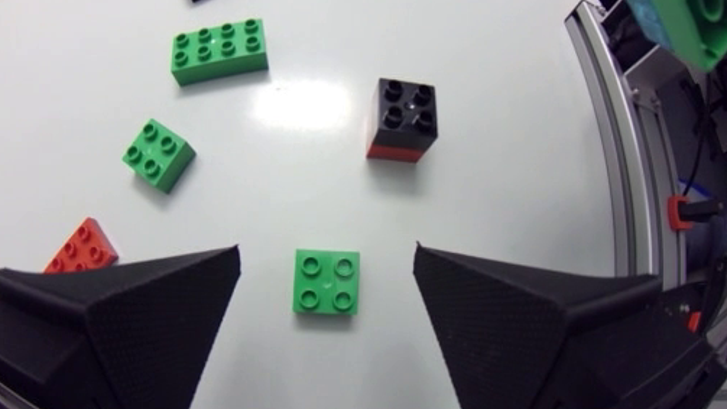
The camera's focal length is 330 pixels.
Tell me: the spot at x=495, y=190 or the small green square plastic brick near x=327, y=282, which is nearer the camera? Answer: That would be the small green square plastic brick near x=327, y=282.
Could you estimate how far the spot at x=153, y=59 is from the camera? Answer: Its depth is about 0.19m.
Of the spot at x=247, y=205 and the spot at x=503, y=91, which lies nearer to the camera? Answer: Closer: the spot at x=247, y=205
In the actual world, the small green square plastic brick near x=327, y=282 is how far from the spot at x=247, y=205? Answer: 0.06m
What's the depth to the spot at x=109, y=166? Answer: I'd say 0.17m.
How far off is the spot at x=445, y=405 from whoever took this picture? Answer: Roughly 0.17m from the viewpoint.
